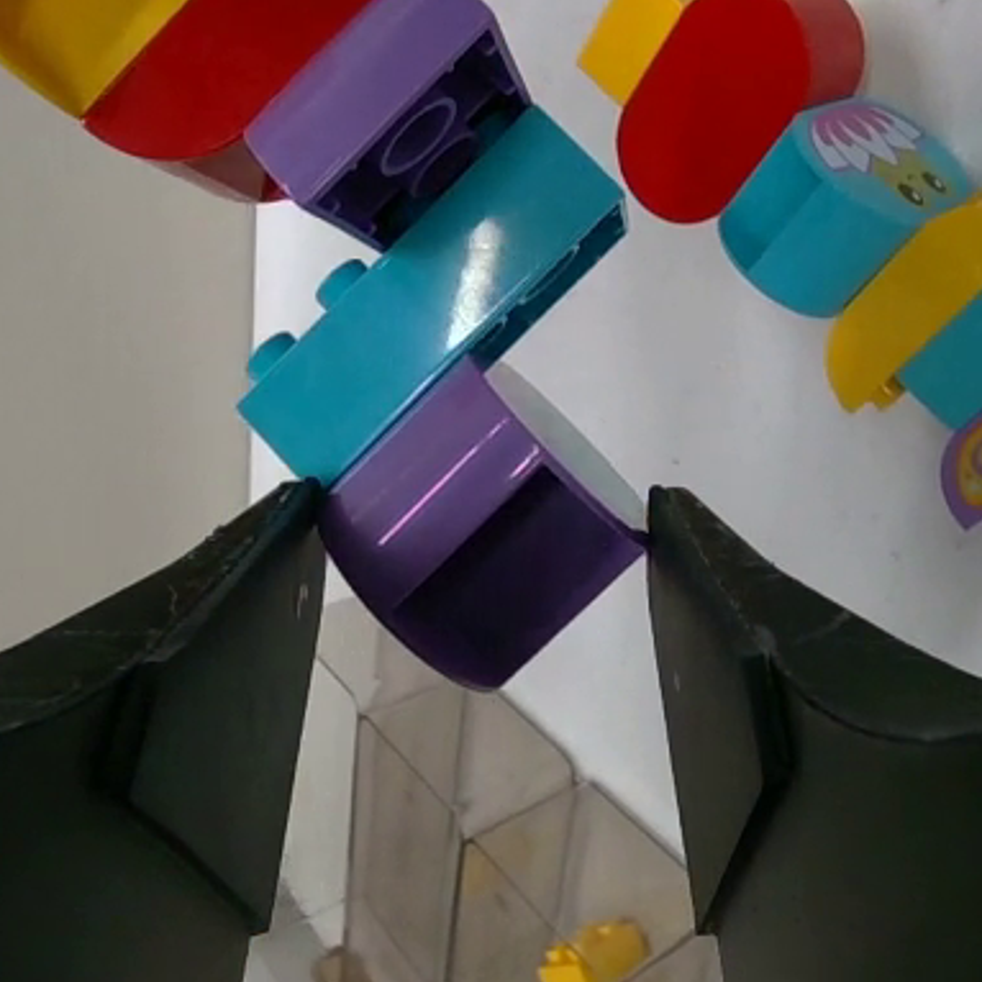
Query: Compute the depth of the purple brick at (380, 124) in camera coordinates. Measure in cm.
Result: approx. 12.3 centimetres
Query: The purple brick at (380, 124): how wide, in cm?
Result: approx. 3.4 centimetres
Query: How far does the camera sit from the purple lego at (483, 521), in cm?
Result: approx. 13.4 centimetres
